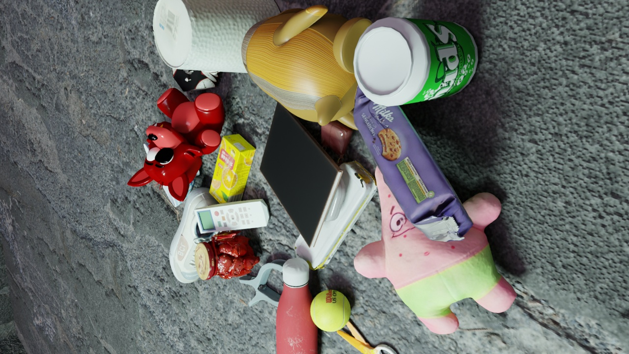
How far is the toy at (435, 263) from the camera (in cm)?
56.4
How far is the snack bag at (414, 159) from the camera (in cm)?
52.5
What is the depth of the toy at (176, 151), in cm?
82.0
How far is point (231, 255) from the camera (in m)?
0.81
